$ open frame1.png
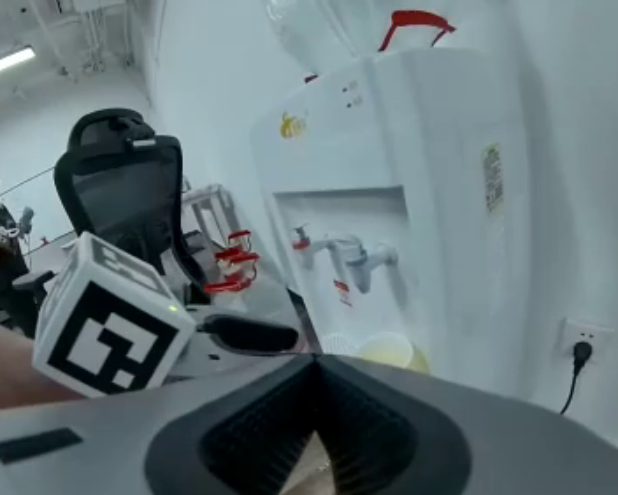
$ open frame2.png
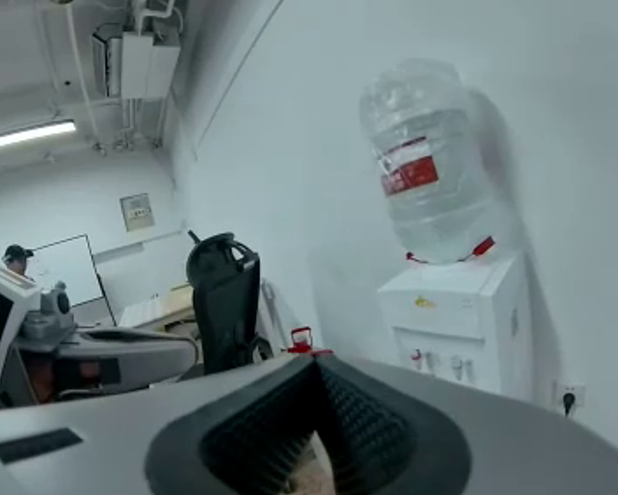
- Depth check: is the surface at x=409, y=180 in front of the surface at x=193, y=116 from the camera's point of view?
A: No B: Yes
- B
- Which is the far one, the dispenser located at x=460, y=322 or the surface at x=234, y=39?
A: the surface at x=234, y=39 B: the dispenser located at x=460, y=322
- A
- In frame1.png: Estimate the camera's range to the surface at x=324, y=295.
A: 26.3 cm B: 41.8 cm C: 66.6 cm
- B
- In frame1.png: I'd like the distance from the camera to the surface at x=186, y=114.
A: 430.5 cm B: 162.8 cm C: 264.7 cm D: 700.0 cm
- B
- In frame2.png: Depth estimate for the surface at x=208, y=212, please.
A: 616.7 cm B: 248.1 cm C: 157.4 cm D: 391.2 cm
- B
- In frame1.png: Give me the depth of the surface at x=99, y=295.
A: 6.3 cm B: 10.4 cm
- B
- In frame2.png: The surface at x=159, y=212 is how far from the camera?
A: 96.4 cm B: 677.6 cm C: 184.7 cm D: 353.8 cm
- D
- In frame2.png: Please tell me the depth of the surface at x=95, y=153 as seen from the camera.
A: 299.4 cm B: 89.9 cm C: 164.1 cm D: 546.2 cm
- A
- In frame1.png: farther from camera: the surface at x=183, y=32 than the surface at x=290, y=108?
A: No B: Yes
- B
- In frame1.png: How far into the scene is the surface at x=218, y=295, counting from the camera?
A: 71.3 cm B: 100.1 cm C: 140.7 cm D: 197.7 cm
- A
